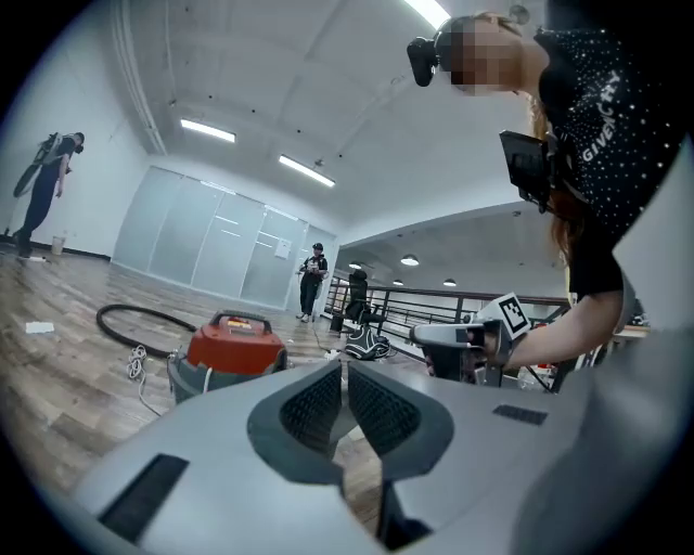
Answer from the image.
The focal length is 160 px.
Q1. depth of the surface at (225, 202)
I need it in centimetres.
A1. 327.2

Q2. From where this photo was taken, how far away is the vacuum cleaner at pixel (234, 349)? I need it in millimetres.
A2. 270

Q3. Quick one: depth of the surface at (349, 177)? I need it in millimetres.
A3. 4172

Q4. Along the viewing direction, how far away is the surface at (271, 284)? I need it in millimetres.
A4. 3972

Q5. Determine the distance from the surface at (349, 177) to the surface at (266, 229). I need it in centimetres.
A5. 268.8

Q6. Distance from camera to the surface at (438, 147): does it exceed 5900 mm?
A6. Nope.

